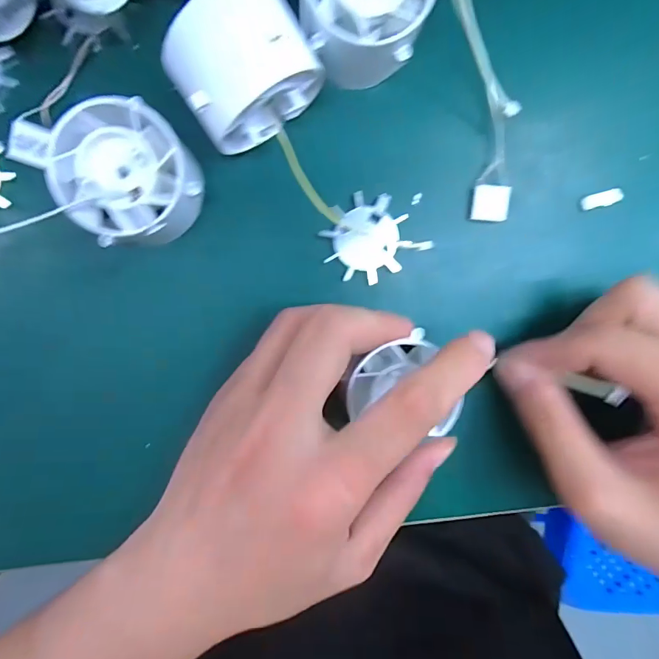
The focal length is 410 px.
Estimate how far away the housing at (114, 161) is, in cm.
17.1
